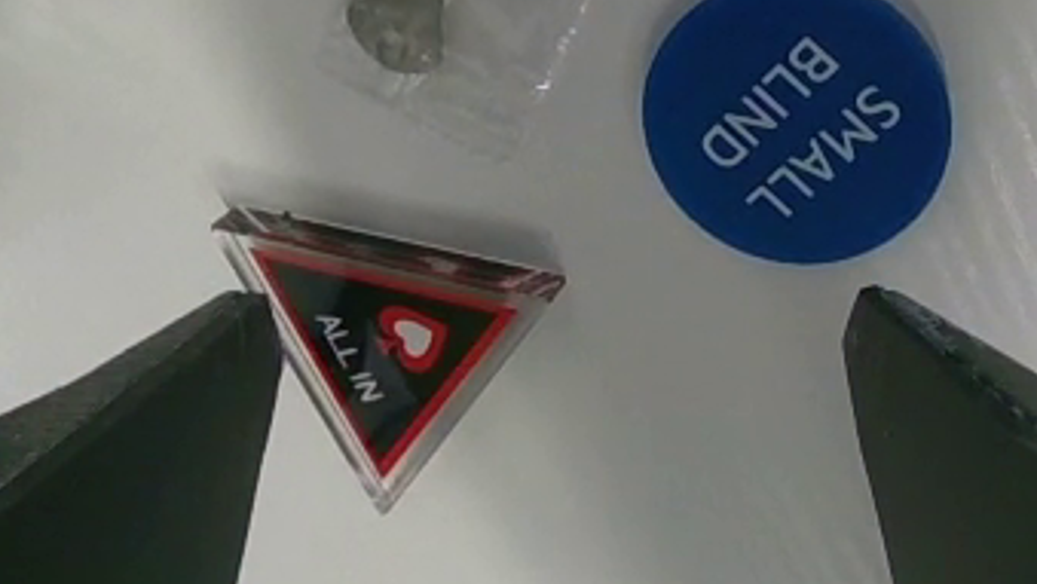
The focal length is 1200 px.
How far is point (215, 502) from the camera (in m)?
0.124
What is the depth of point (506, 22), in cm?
20.2
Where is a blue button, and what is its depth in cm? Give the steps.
Pixel: (793, 96)
Edge pixels: (643, 119), (949, 119)
Size in the image = 949 - 643 = 306 px
Real size: about 4.8 cm
Distance = focal length * real size / size in the image = 1200 * 4.8 / 306 = 18.8 cm
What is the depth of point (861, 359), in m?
0.148
